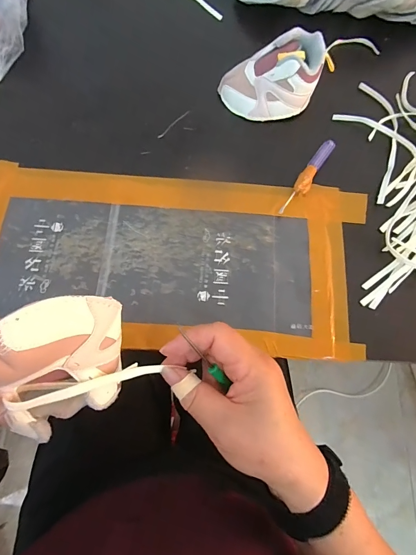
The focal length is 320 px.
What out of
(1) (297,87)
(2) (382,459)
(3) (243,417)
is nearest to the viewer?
(3) (243,417)

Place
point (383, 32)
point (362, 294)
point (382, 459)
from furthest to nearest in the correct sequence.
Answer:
point (382, 459) → point (383, 32) → point (362, 294)

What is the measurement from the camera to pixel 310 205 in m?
0.391

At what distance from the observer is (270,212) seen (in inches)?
15.27

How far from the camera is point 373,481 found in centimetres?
98.7

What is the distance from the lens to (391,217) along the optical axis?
15.31 inches

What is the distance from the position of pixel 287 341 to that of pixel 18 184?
0.365 meters

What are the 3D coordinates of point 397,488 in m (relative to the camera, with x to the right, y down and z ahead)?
(0.570, 0.636, 0.978)

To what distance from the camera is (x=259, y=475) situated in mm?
219

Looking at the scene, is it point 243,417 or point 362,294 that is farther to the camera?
point 362,294

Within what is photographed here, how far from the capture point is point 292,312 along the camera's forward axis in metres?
0.353

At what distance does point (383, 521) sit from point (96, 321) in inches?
46.32

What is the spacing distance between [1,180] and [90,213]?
4.70 inches

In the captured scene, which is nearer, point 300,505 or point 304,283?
point 300,505

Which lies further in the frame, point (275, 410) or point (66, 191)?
point (66, 191)

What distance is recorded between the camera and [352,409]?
3.379ft

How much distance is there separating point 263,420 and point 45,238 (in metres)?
0.305

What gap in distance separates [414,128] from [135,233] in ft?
1.269

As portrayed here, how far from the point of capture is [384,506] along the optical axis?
0.966 m

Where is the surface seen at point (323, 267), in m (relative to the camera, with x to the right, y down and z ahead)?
(0.130, -0.011, 0.368)

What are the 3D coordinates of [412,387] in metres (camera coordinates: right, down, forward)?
(0.663, 0.356, 1.054)

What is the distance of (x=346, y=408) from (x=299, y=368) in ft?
0.604

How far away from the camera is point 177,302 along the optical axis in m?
0.354
